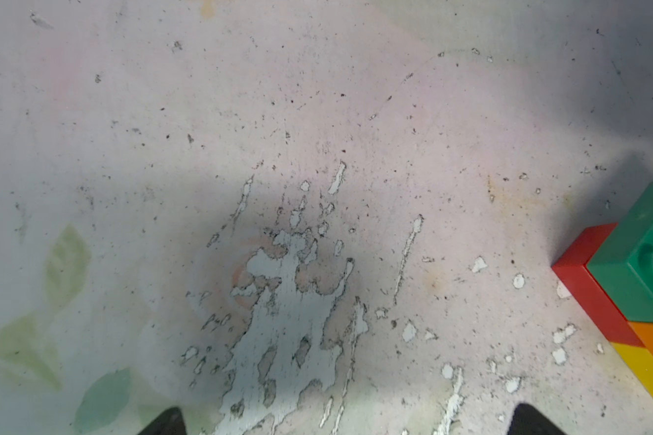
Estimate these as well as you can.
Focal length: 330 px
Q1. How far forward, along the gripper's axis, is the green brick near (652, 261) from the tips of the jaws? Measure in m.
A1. 0.050 meters

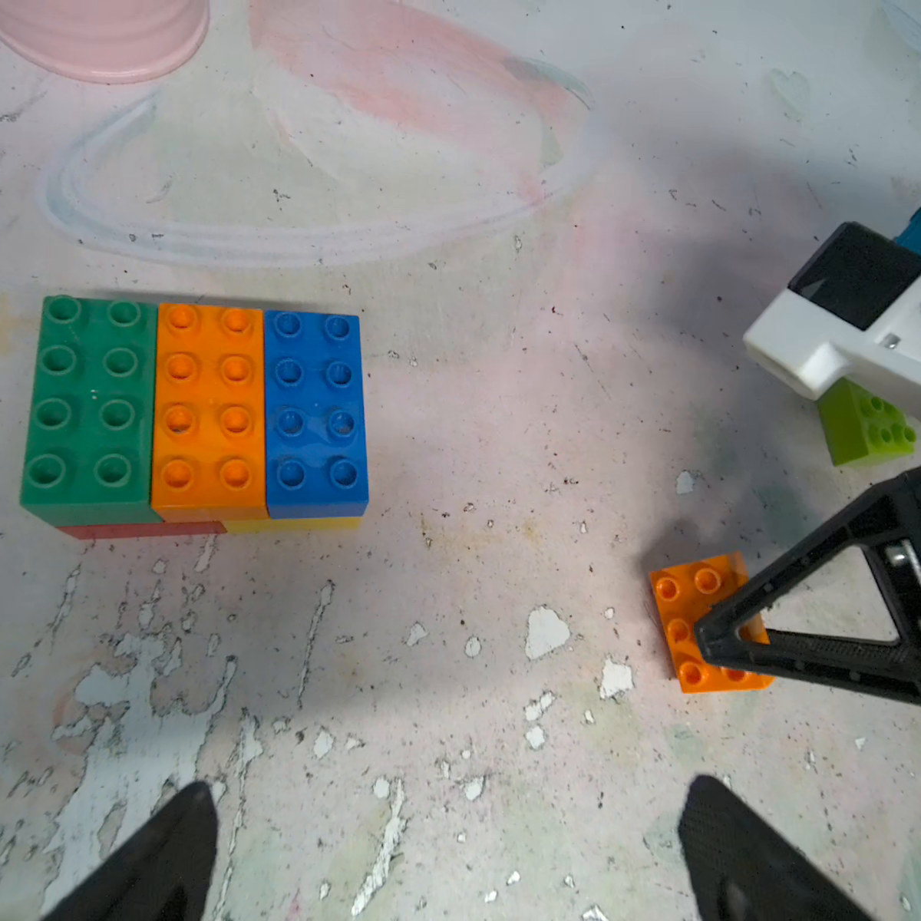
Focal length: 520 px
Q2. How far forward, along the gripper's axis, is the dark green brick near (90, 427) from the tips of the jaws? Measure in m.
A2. 0.081 meters

